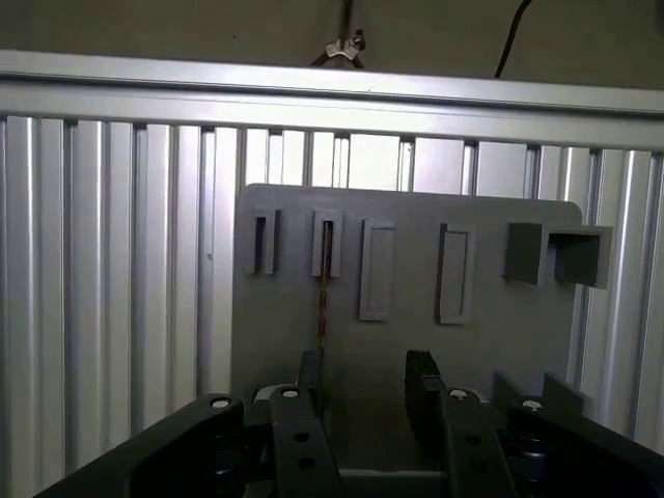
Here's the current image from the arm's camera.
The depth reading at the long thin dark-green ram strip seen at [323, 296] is 0.239 meters.
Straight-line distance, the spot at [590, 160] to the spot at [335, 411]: 0.223 meters.
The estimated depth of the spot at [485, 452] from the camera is 0.081 meters.
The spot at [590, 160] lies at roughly 0.256 meters from the camera.
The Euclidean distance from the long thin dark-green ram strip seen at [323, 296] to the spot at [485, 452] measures 0.163 meters.
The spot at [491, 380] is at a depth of 0.252 meters.
